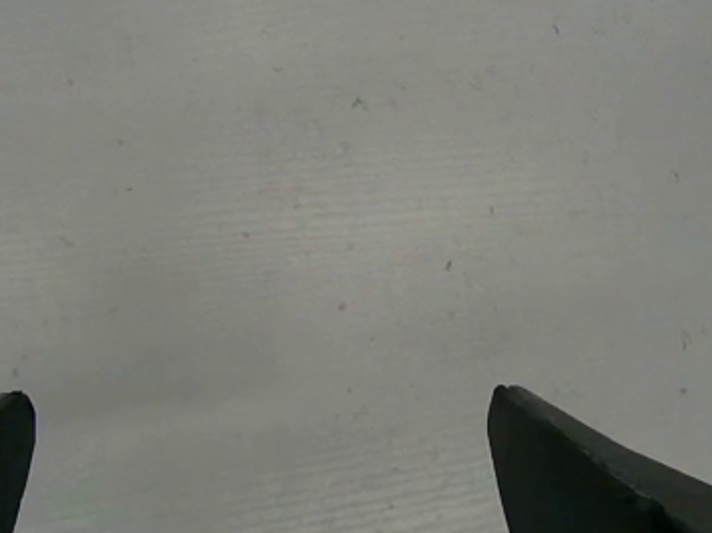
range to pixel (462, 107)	30.4 centimeters
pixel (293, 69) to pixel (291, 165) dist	3.6 centimeters
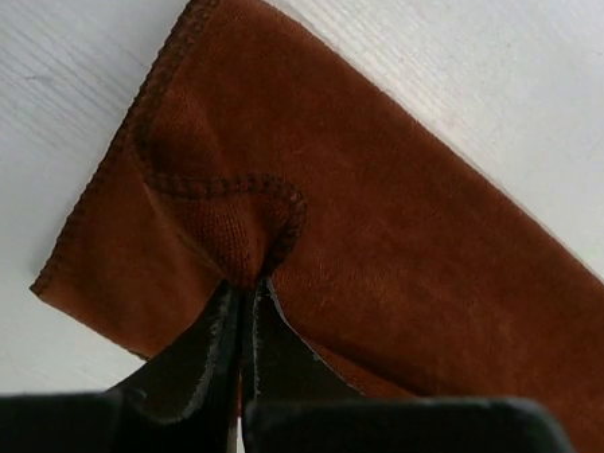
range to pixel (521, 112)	21.5 centimeters
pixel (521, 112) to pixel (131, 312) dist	18.0 centimeters
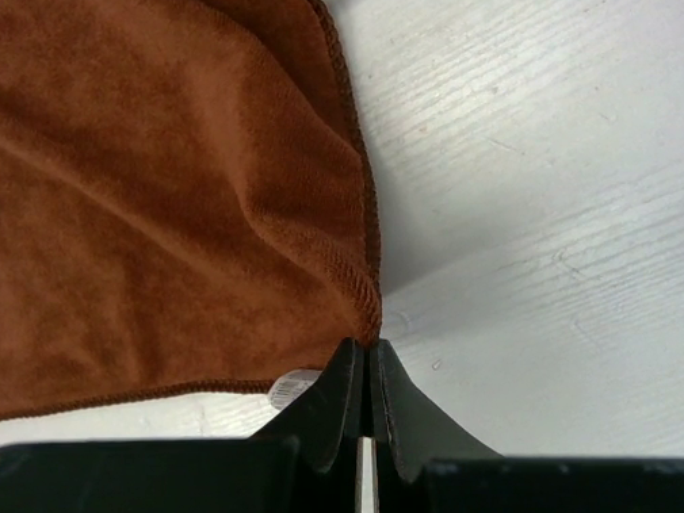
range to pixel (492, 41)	18.4 centimeters
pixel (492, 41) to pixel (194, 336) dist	16.6 centimeters
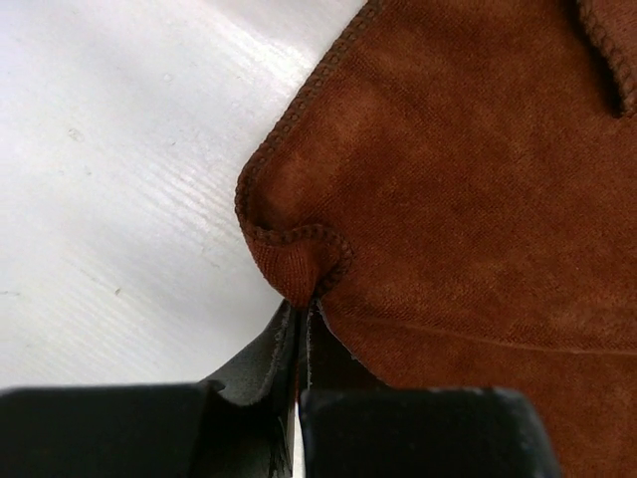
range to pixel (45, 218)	14.9 centimeters
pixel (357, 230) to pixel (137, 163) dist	8.6 centimeters
